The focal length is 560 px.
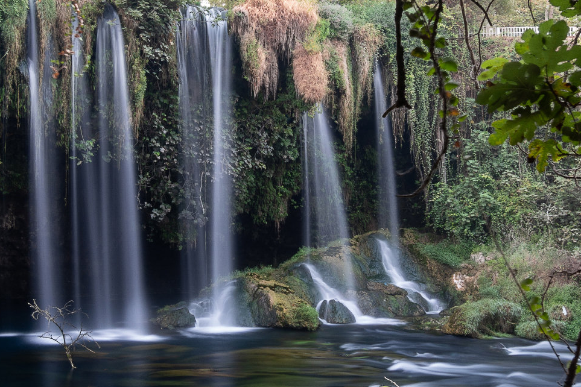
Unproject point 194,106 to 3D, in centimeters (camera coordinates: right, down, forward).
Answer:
(-195, -177, 1144)

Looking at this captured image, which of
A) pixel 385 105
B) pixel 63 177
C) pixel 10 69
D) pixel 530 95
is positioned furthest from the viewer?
pixel 385 105

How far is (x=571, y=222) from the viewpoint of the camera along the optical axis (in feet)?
39.8

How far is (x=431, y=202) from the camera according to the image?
14.5 metres

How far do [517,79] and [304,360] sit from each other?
22.2ft

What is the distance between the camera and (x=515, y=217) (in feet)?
41.5

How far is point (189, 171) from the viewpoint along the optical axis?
11.4 m

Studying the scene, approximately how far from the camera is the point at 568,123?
1.26 meters

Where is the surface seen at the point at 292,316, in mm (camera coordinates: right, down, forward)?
(31, 2114, 9698)

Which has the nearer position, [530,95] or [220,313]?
[530,95]

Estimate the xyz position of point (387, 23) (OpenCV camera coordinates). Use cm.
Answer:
(227, -397, 1317)

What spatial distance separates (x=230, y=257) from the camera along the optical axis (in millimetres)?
13354

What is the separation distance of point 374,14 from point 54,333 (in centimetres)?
956

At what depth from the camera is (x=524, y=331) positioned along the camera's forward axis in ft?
29.3

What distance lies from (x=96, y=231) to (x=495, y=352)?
8184mm

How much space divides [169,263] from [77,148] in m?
4.14

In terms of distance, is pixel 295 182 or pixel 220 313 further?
pixel 295 182

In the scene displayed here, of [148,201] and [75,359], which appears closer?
[75,359]

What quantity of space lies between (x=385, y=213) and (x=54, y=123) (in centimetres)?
834

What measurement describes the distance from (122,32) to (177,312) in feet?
17.0

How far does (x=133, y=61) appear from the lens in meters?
10.3

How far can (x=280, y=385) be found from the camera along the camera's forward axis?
6252 mm

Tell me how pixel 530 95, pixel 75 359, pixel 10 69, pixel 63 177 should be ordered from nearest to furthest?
1. pixel 530 95
2. pixel 75 359
3. pixel 10 69
4. pixel 63 177
